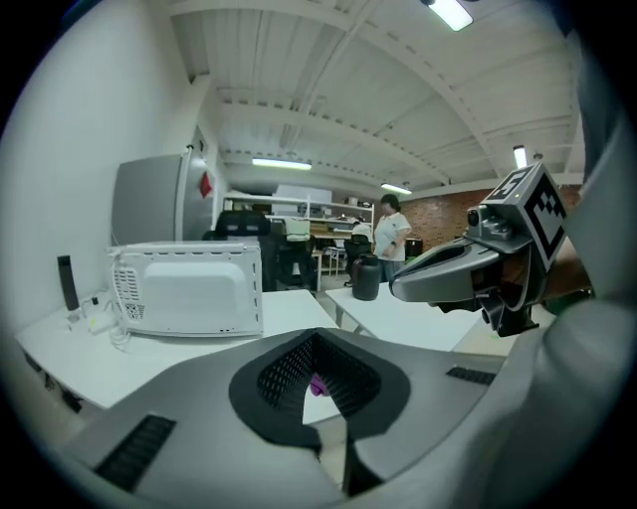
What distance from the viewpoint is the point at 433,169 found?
301.2cm

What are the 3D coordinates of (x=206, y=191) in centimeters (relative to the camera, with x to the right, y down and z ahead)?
(-77.5, -42.6, 88.2)

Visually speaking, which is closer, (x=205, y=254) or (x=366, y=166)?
(x=205, y=254)

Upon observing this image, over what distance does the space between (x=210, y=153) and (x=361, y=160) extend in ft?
10.421

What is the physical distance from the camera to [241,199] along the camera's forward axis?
312.3cm

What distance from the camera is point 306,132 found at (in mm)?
2361

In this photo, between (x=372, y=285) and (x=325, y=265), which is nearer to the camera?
(x=372, y=285)

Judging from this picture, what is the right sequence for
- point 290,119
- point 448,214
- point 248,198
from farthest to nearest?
point 448,214
point 248,198
point 290,119

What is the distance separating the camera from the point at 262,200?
3.290m

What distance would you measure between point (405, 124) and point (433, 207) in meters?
3.201

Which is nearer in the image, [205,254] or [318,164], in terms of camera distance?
[205,254]

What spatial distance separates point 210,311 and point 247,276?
0.428 feet

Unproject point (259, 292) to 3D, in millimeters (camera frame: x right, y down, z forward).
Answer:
(-148, 107, 367)

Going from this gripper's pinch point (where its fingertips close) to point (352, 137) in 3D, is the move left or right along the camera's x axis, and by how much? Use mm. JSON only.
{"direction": "right", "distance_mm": 623}

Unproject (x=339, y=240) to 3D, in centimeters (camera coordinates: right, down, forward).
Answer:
(59.7, -29.7, 383.1)

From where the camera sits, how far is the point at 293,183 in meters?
3.970

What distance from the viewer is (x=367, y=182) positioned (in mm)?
4266

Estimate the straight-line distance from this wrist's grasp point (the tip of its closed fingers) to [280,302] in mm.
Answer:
566

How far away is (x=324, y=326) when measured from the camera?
18.25 inches

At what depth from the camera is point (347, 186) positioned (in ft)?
14.108

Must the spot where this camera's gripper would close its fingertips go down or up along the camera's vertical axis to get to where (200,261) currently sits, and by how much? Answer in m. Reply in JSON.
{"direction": "up", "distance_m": 0.029}

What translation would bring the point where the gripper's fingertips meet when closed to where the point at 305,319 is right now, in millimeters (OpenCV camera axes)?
(-49, 188, 394)

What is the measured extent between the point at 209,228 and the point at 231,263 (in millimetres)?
950

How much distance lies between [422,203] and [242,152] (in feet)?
18.010

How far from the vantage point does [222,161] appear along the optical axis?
2854 millimetres

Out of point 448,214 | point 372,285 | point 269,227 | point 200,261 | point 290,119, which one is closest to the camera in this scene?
point 200,261

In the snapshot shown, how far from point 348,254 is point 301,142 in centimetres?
245.9
